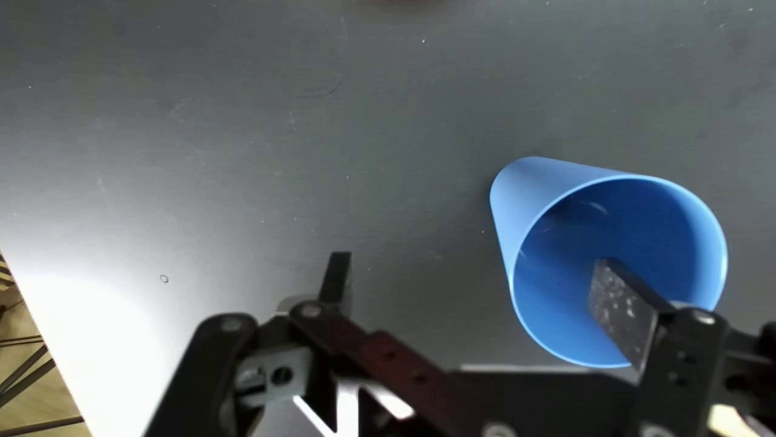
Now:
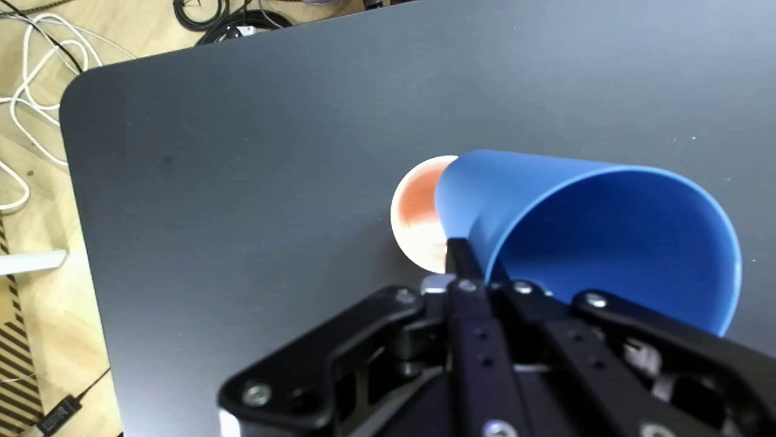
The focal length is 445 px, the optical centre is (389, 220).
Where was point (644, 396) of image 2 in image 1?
on the gripper
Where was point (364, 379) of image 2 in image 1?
on the gripper
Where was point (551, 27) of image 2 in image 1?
out of view
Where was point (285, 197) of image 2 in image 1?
out of view
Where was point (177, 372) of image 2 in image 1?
[41, 148]
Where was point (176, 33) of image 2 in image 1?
out of view
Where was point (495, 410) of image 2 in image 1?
on the gripper
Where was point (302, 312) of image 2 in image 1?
[207, 42]
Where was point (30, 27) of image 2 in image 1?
out of view
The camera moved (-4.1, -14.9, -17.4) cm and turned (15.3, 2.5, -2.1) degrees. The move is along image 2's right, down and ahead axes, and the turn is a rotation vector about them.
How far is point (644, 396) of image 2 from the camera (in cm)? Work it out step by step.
Match in image 1: it moves with the camera, so can't triangulate
Depth by eye ≈ 7.7 cm
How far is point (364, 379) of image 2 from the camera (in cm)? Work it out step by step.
Match in image 1: it moves with the camera, so can't triangulate
Depth by eye ≈ 10.8 cm
